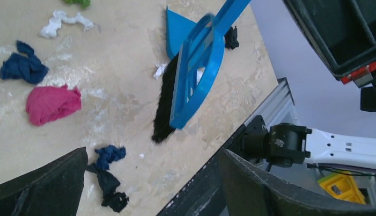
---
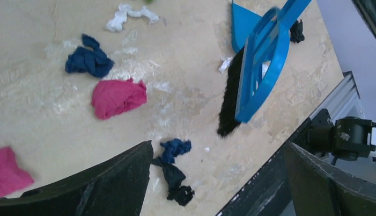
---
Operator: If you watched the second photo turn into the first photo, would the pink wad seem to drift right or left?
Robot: left
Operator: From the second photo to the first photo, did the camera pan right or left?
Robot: right
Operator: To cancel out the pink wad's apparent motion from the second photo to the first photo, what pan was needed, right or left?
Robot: left
